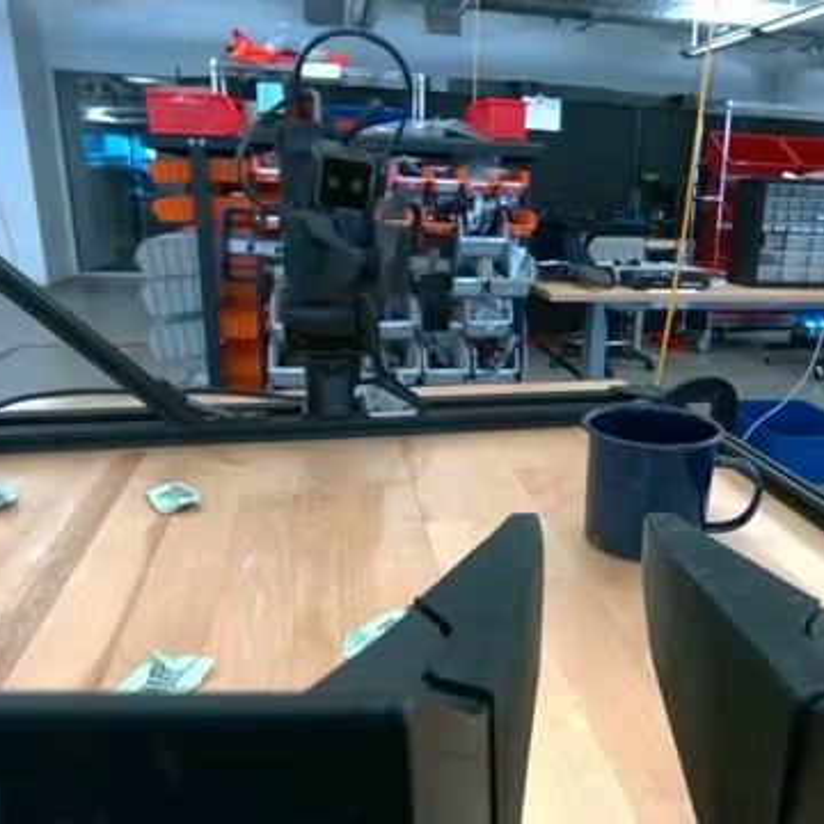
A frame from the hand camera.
Input: What's the lateral misalignment of the black mug at (651, 479) relative to the jaws?
(A) right: 7.8 centimetres
(B) left: 7.8 centimetres
Output: A
Input: how far ahead of the gripper tips is the black mug at (651, 479) along its axis
(A) 35.6 centimetres
(B) 51.1 centimetres
Output: A
